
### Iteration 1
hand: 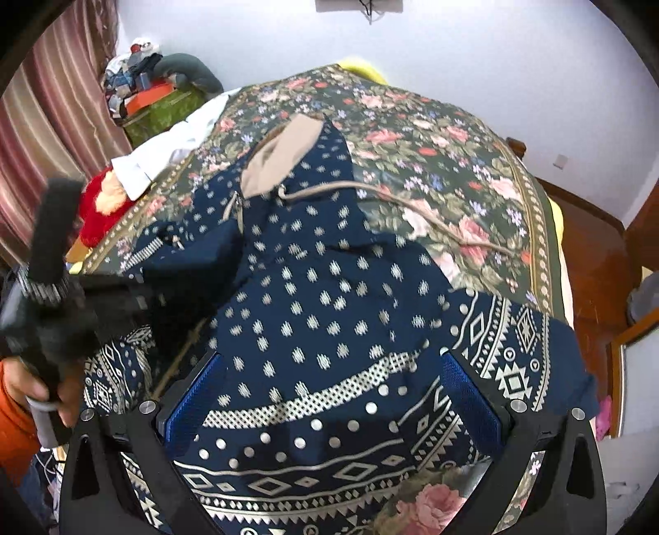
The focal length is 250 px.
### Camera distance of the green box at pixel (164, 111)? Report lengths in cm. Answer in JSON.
{"value_cm": 98.4}


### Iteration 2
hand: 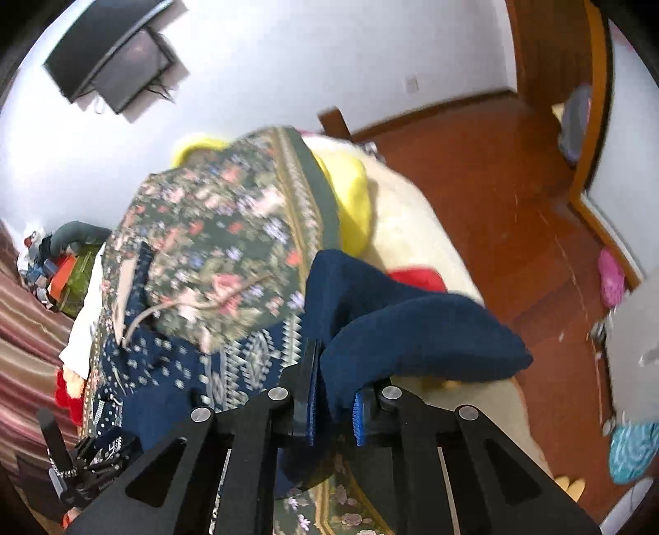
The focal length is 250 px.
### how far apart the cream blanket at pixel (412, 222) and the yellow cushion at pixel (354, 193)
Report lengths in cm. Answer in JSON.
{"value_cm": 9.2}


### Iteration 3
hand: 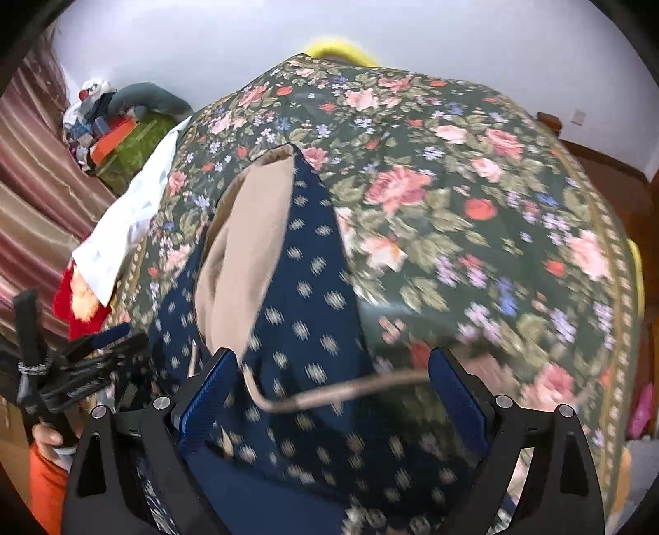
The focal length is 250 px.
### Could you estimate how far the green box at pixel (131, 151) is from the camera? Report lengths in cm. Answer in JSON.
{"value_cm": 88.8}

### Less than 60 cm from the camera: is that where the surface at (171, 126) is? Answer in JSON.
{"value": false}

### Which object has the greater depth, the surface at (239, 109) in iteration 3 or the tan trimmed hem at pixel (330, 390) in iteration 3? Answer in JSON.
{"value": "surface at (239, 109) in iteration 3"}

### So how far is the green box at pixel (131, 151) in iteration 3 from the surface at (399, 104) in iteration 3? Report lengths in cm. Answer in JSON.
{"value_cm": 135.9}


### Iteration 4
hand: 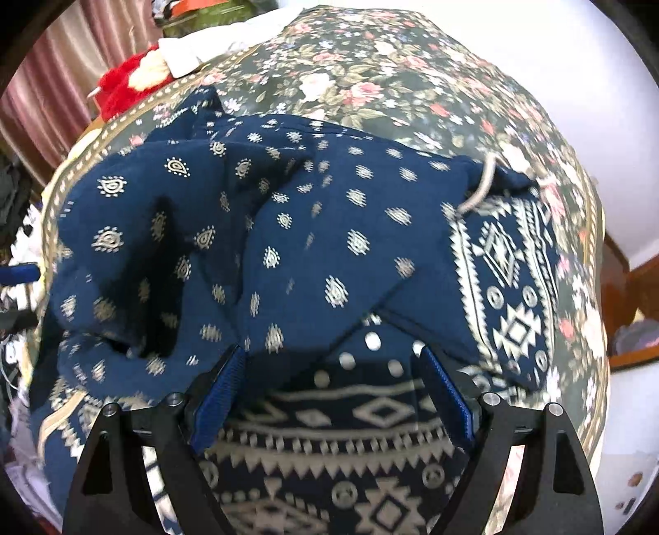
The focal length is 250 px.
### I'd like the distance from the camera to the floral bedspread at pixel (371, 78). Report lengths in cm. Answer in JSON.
{"value_cm": 23.9}

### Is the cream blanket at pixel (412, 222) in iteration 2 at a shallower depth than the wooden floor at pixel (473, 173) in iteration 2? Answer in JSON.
{"value": true}

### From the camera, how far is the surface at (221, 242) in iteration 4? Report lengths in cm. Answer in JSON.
{"value_cm": 12.2}

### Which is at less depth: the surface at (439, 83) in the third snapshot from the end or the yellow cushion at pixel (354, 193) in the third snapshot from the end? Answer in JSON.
{"value": "yellow cushion at pixel (354, 193) in the third snapshot from the end"}

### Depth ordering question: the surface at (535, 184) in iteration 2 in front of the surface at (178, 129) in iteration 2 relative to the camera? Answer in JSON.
{"value": true}

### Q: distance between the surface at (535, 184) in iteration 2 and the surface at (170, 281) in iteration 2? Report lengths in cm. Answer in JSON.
{"value_cm": 129.0}

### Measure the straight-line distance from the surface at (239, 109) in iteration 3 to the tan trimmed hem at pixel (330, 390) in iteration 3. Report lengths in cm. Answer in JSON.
{"value_cm": 47.1}

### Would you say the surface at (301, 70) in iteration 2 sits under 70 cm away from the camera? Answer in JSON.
{"value": false}

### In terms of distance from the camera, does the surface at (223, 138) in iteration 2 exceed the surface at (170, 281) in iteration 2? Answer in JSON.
{"value": true}

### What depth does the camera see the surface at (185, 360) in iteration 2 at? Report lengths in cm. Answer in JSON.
{"value_cm": 23.4}

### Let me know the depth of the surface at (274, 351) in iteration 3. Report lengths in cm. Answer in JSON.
{"value_cm": 16.4}

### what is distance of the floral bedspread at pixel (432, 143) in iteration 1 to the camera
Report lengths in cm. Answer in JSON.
{"value_cm": 35.4}

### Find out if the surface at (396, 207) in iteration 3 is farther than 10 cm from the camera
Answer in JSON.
{"value": true}

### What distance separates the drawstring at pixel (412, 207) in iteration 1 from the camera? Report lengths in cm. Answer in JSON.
{"value_cm": 26.4}

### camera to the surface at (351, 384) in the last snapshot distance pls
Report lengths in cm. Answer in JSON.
{"value_cm": 12.2}

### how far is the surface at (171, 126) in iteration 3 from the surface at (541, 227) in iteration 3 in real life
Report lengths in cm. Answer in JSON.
{"value_cm": 169.8}

